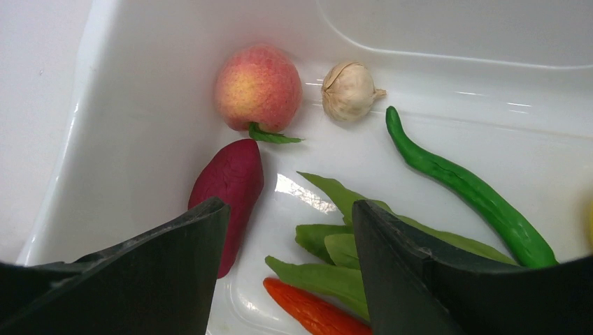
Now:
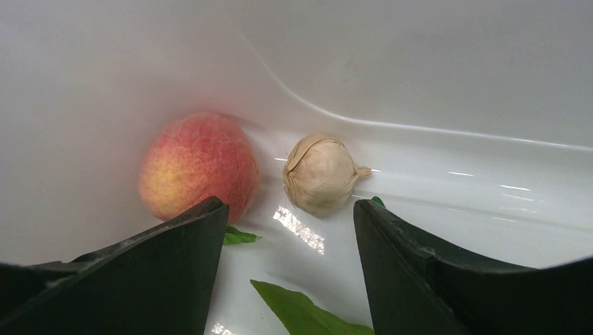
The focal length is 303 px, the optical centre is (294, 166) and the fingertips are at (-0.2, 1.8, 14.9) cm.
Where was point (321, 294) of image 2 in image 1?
[348, 180]
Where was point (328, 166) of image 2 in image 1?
[357, 81]
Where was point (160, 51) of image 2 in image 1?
out of view
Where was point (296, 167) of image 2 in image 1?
[331, 85]
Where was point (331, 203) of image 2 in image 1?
[358, 110]
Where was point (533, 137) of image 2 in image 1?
[524, 61]
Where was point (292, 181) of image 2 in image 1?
[329, 95]
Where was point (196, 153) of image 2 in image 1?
[263, 69]
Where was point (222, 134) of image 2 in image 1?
[279, 57]
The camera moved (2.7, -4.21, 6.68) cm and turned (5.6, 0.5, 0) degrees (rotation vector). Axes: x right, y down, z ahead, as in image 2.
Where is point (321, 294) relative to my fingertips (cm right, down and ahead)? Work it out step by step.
In image 1: (348, 180)
Lens distortion: small
Without the rotation = (348, 180) rotated by (-5.6, -0.5, 0) degrees = (346, 210)
Disparity in y = 210 - 294 = -84 px
Pixels from centre = 210 - 166 = 44 px
Depth = (focal length * move down - pixels from centre * move ahead) / disparity = (303 * (-4.21) - 44 * 6.68) / (-84) = (-1275.63 - 293.92) / (-84) = -1569.55 / (-84) = 18.7 cm
Right of the camera = (x - centre x) * depth / focal length = (321 - 294) * 18.7 / 303 = 1.7 cm
Down from the camera = (y - centre y) * depth / focal length = (294 - 166) * 18.7 / 303 = 7.9 cm
From the fingertips = (right, down, depth) - fingertips = (1.7, 7.9, 18.7) - (-0.2, 1.8, 14.9) = (1.9, 6.1, 3.8) cm
Is that point where the fingertips would close? no
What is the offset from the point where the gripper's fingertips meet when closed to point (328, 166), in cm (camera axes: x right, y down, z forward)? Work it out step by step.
In image 1: (357, 81)
Lens distortion: small
Without the rotation = (357, 81) rotated by (-5.6, -0.5, 0) degrees = (353, 112)
Disparity in y = 112 - 166 = -54 px
Pixels from centre = 112 - 166 = -54 px
Depth = (focal length * move down - pixels from centre * move ahead) / disparity = (303 * (-4.21) - (-54) * 6.68) / (-54) = (-1275.63 - (-360.72)) / (-54) = -914.91 / (-54) = 16.9 cm
Right of the camera = (x - centre x) * depth / focal length = (328 - 294) * 16.9 / 303 = 1.9 cm
Down from the camera = (y - centre y) * depth / focal length = (166 - 166) * 16.9 / 303 = 0.0 cm
From the fingertips = (right, down, depth) - fingertips = (1.9, 0.0, 16.9) - (-0.2, 1.8, 14.9) = (2.1, -1.8, 2.0) cm
Is that point where the fingertips would close? no
